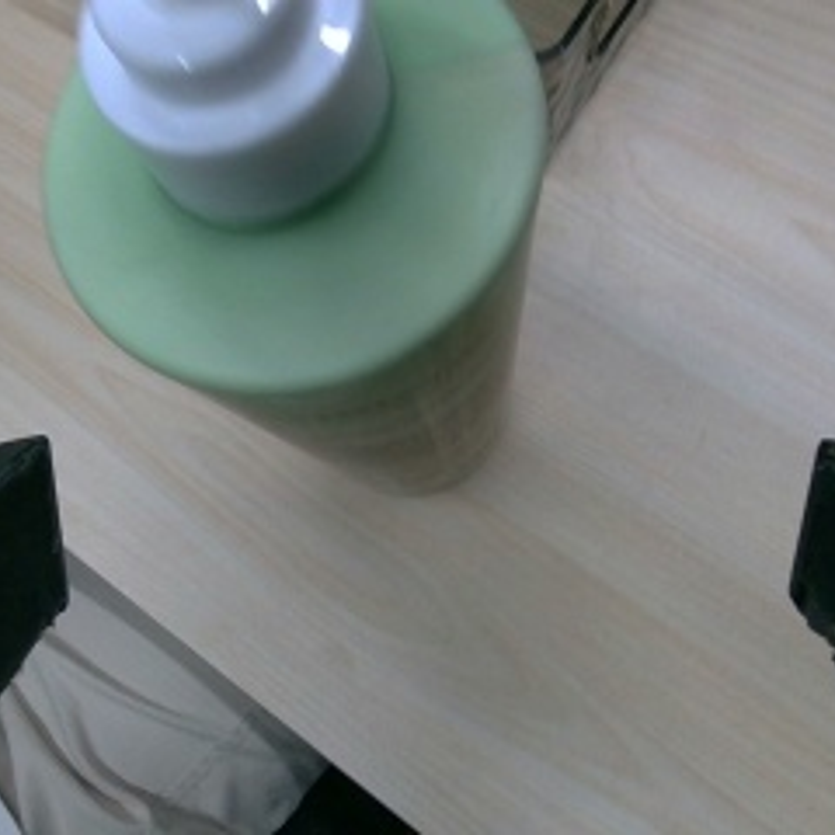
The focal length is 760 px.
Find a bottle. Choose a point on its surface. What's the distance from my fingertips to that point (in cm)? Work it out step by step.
Where the fingertips would meet: pixel (420, 461), depth ~ 11.2 cm
Bottle: pixel (297, 140), depth ~ 8.6 cm
Ahead = object depth - fingertip depth = 8.6 - 11.2 = -2.6 cm
Right of the fingertips ~ -1.6 cm
Down from the fingertips ~ -3.8 cm
Distance = sqrt(ahead**2 + right**2 + down**2) = sqrt((-2.6)**2 + (-1.6)**2 + (-3.8)**2) = 4.9 cm
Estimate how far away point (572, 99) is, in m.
0.27
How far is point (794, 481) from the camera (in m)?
0.26
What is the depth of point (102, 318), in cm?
11.1
